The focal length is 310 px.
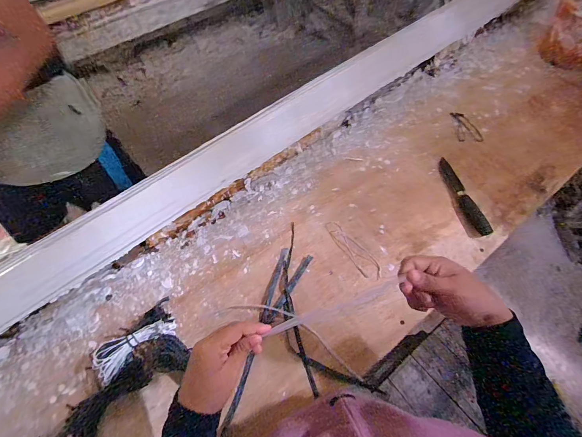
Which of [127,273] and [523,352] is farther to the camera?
[127,273]

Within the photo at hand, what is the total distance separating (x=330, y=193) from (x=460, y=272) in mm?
383

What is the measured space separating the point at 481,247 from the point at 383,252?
198mm

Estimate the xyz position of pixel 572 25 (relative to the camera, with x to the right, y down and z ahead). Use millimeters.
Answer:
(704, -481, 776)

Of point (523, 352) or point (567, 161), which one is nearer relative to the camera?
point (523, 352)

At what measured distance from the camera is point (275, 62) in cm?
216.8

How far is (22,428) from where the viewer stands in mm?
498

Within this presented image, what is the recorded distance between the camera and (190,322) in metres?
0.575

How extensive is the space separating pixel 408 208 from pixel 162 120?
1.916 m

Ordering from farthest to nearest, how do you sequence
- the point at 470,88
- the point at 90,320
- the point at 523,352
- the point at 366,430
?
the point at 470,88 → the point at 90,320 → the point at 523,352 → the point at 366,430

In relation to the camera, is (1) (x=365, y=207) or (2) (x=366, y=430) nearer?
(2) (x=366, y=430)

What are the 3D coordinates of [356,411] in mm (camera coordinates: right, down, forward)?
(75, 222, 358)

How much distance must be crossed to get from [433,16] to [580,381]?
144.6cm

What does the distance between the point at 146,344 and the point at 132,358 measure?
0.029 metres

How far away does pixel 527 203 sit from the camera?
688 mm

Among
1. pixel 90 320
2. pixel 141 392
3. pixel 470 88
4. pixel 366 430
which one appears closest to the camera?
pixel 366 430

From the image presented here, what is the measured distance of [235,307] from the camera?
1.916 ft

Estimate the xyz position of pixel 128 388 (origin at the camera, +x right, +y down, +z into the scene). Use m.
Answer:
(-0.270, 0.282, 0.514)

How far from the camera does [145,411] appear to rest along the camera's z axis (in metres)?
0.507

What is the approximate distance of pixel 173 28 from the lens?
78.24 inches

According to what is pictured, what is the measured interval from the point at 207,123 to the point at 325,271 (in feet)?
6.329

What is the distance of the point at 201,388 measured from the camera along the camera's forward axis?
31.7 cm

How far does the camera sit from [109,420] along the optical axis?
49.6 cm
